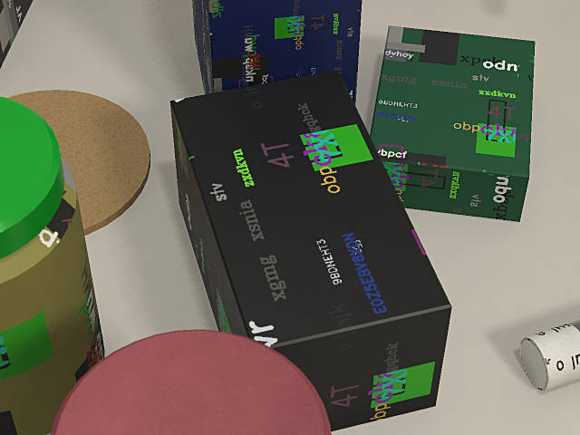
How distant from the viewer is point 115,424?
12.86 inches

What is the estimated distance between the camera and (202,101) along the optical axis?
48.1cm

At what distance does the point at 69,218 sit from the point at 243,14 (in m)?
0.13

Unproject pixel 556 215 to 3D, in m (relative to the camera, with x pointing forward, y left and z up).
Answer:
(0.524, -0.115, 0.001)

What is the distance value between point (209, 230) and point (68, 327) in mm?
63

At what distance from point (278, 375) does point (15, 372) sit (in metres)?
0.11

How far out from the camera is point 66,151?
54.3 cm

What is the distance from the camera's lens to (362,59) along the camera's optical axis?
0.59 m

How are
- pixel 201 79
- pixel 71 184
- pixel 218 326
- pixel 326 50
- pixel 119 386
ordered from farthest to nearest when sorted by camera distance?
pixel 201 79 → pixel 326 50 → pixel 218 326 → pixel 71 184 → pixel 119 386

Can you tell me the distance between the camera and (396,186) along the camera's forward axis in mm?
516

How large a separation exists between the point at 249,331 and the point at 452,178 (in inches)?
5.60

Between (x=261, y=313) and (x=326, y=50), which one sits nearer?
(x=261, y=313)

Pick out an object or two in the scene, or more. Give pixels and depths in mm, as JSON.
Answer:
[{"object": "box", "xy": [456, 120], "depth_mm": 522}]

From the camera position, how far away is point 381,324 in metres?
0.41

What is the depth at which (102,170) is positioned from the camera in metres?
0.54

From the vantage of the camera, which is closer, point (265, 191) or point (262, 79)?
point (265, 191)

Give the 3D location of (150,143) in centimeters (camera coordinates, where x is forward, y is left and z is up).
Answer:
(55.3, 6.3, 3.4)

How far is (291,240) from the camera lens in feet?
1.42
